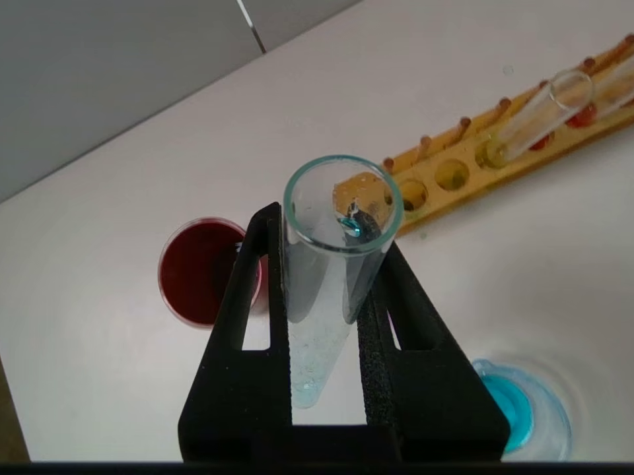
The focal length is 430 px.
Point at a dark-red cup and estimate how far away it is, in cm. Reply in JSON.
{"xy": [199, 251], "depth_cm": 36.2}
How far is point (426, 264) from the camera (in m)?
0.37
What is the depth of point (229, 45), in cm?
39.5
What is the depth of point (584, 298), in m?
0.34
